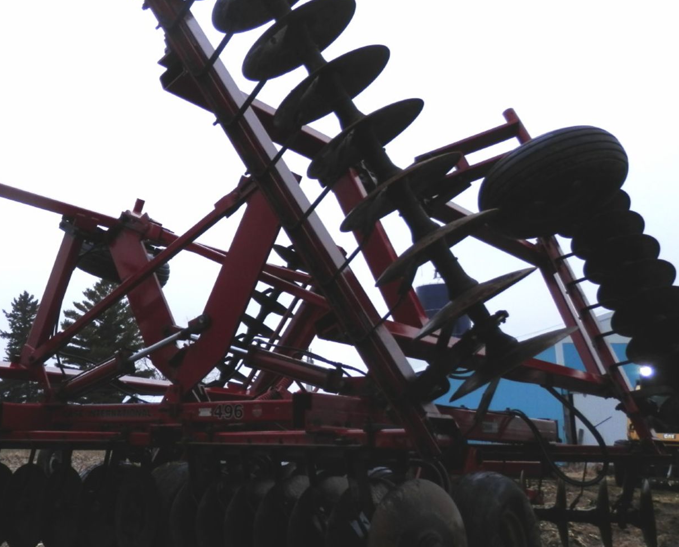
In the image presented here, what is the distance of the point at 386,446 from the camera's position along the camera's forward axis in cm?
356

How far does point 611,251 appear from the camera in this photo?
5.41 meters

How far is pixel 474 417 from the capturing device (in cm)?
434

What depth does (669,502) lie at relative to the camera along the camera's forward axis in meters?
11.1

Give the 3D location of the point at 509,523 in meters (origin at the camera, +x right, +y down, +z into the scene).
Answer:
(0.68, 1.01, 3.72)

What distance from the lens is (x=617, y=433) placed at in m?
25.5

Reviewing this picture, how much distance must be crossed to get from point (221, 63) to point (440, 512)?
6.98ft

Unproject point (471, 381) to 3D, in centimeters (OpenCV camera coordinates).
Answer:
(52, 42, 358)

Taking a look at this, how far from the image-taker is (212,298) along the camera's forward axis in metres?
4.43

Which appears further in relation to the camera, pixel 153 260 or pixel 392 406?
pixel 153 260

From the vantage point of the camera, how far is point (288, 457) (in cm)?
375

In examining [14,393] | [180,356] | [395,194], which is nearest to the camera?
[395,194]

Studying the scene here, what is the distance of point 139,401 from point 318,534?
6.26 feet

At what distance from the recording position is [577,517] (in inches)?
207

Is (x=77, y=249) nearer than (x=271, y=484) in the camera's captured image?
No

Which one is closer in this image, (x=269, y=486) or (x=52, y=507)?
(x=269, y=486)

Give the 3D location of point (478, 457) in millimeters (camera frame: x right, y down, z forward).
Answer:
(667, 892, 4429)

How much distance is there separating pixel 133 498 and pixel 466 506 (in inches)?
73.9

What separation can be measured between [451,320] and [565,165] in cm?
93

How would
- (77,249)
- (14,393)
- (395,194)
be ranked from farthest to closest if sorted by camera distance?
(14,393)
(77,249)
(395,194)

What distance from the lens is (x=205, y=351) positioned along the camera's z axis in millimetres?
4493

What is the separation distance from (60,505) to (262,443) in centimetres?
166

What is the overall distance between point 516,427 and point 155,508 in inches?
82.0
